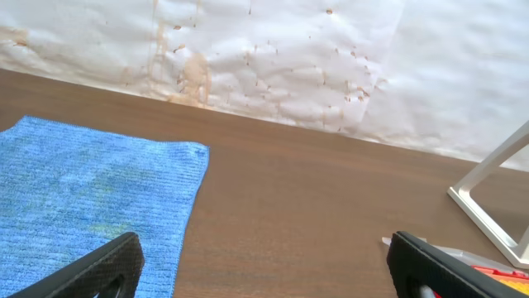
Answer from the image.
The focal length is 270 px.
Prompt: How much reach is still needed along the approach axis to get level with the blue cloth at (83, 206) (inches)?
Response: About 6.2 in

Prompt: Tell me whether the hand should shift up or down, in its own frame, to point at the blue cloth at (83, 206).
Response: Down

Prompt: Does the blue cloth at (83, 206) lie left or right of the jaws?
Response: Left

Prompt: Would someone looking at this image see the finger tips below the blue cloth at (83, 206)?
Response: Yes

